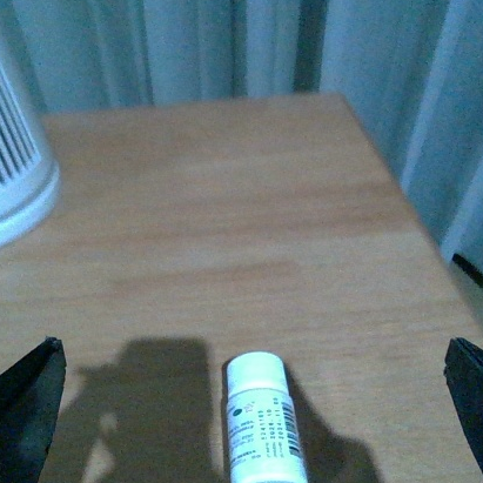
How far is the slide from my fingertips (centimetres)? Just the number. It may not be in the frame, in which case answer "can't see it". can't see it
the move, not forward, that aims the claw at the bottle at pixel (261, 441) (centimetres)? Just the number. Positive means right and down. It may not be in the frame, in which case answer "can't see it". [+1.0, +8.1]
